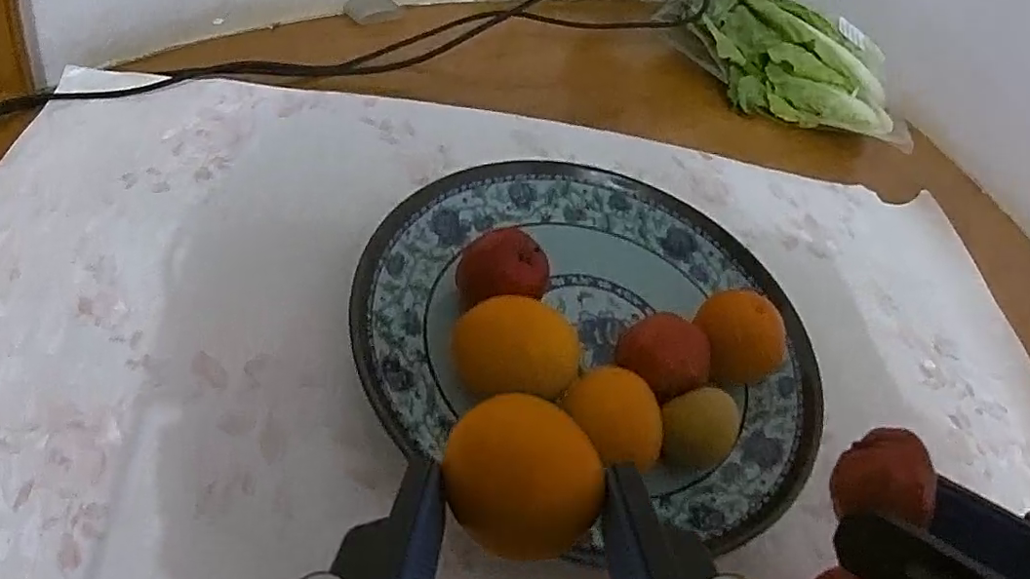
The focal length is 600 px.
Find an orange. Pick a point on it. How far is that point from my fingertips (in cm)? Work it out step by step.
Where the fingertips would meet: at (517, 478), depth ≈ 13.1 cm
Orange: at (523, 473), depth ≈ 10.9 cm
Forward = object depth - fingertip depth = 10.9 - 13.1 = -2.2 cm
Right of the fingertips ≈ 0.1 cm
Down from the fingertips ≈ -0.7 cm
Distance = √(forward² + right² + down²) = √((-2.2)² + 0.1² + (-0.7)²) = 2.3 cm
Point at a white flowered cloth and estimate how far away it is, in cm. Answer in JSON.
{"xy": [111, 406], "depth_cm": 15.9}
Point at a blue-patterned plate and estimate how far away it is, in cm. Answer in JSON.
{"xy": [626, 249], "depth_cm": 25.4}
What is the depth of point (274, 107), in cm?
28.2
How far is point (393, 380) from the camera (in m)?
0.178
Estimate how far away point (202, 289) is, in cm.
19.7
